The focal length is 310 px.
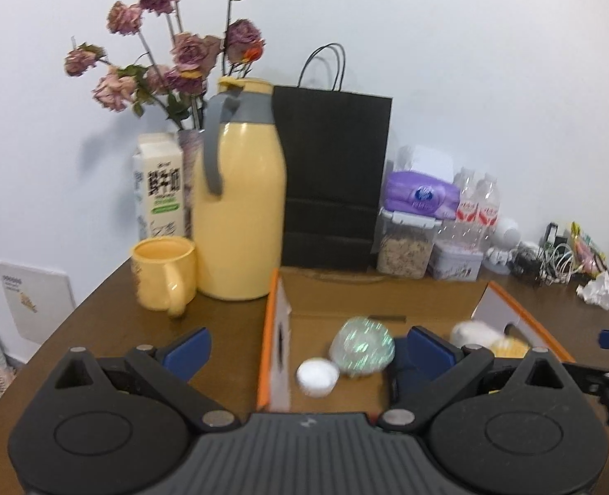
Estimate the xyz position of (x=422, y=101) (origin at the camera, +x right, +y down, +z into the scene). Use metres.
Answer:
(0.251, -0.315, 0.574)

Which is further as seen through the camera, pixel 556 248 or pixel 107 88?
pixel 556 248

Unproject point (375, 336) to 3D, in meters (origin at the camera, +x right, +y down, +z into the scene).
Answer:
(0.073, 0.090, 0.299)

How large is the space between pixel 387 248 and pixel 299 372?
332mm

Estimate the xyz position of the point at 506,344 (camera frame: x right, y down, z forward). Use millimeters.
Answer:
(228, 109, 282)

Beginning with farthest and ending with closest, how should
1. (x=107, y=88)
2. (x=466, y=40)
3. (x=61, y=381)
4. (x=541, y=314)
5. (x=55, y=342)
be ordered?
(x=466, y=40), (x=541, y=314), (x=107, y=88), (x=55, y=342), (x=61, y=381)

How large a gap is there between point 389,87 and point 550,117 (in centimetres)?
47.1

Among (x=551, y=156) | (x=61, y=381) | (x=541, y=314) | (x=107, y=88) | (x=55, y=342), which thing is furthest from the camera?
(x=551, y=156)

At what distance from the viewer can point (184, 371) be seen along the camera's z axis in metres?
0.11

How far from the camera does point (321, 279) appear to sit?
400mm

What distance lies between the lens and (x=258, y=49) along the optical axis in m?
0.35

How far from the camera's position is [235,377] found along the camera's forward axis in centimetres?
29.9

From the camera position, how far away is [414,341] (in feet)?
0.42

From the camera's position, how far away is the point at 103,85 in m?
0.34

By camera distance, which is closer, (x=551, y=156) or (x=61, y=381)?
(x=61, y=381)

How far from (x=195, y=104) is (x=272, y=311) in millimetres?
383

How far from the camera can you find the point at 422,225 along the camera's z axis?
517mm

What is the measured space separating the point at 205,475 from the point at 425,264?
57.4cm

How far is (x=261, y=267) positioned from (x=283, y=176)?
0.14 m

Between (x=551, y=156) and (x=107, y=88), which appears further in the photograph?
(x=551, y=156)

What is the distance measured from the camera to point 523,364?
0.234 feet

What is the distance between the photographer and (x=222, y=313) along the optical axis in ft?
1.34

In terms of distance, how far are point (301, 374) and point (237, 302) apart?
0.597ft
